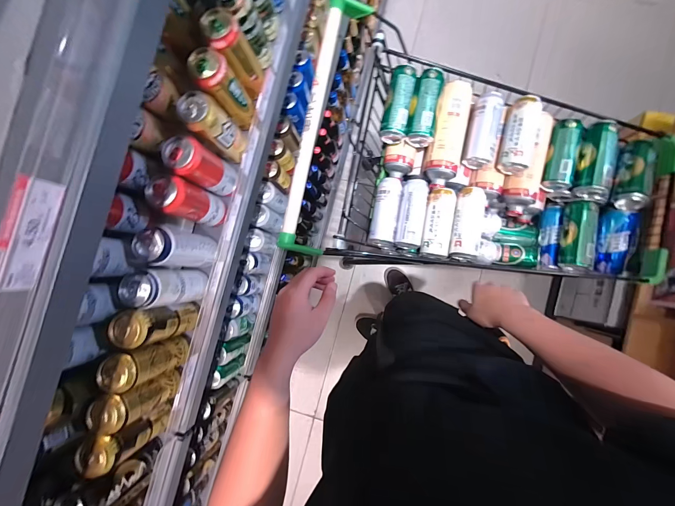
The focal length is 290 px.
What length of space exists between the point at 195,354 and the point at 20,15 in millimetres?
557

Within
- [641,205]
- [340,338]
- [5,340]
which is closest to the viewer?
[5,340]

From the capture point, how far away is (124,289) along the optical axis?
1.557 feet

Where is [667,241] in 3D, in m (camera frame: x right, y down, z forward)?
(1.029, -0.036, 0.900)

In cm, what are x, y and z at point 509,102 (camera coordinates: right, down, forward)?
(41.5, -36.3, 69.5)

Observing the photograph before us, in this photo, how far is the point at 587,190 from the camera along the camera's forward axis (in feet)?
2.204

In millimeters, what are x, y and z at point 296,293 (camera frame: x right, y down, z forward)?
(-56, 56, 399)

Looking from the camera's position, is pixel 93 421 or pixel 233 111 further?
pixel 233 111

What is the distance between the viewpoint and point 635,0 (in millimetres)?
1496

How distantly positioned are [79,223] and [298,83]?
739 millimetres

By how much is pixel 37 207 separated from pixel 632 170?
1066 mm

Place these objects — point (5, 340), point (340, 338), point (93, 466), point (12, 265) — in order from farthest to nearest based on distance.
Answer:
point (340, 338)
point (93, 466)
point (5, 340)
point (12, 265)

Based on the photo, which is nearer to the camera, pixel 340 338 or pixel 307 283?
pixel 307 283

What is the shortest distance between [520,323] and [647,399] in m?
0.156

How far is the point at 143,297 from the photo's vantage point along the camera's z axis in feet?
1.531

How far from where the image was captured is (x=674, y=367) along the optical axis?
90.0 cm

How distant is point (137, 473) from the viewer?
1.819 feet

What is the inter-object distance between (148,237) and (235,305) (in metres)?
0.388

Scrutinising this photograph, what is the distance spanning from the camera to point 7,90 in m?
0.283

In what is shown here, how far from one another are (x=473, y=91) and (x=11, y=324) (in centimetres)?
90.9

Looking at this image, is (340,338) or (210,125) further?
(340,338)

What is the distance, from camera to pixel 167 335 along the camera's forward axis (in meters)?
0.527

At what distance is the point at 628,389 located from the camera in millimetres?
320
